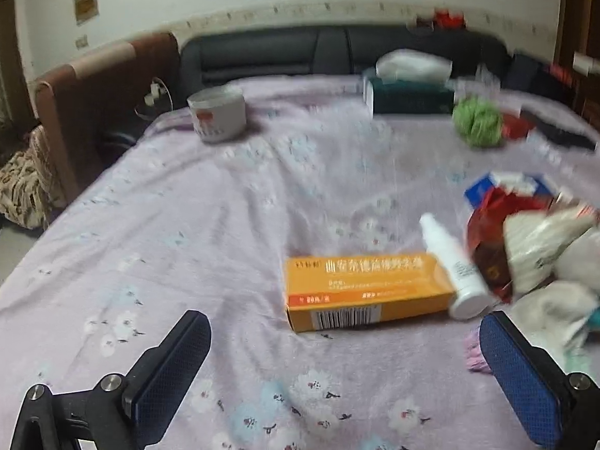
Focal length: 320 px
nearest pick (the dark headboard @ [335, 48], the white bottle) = the white bottle
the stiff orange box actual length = 10.4 centimetres
